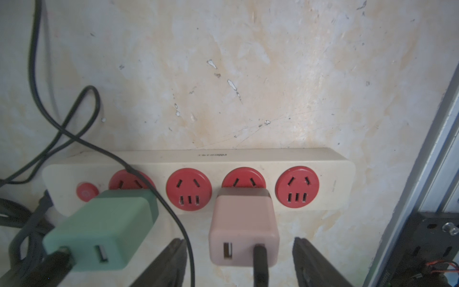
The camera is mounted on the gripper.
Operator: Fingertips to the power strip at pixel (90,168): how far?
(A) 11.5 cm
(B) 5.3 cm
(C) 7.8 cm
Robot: A
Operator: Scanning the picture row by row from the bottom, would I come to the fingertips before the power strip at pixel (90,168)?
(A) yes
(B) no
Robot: A
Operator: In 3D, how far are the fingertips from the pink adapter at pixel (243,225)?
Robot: 1.2 cm
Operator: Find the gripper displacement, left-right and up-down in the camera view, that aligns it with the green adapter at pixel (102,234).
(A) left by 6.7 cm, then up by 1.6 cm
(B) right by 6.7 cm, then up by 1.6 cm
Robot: A
